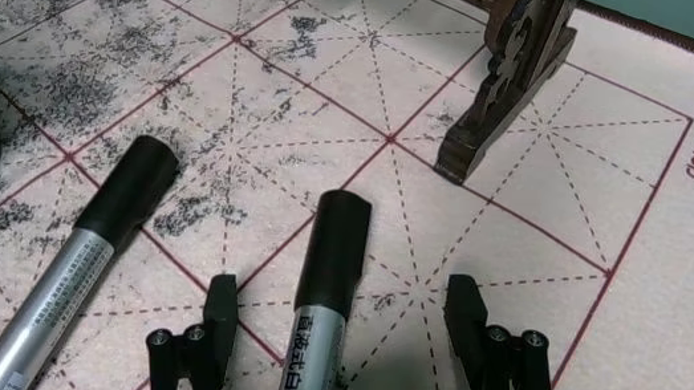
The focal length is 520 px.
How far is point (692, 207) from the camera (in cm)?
20.7
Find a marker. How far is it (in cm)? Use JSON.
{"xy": [125, 202], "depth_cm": 19.6}
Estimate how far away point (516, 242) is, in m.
0.198
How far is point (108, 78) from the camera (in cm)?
25.9
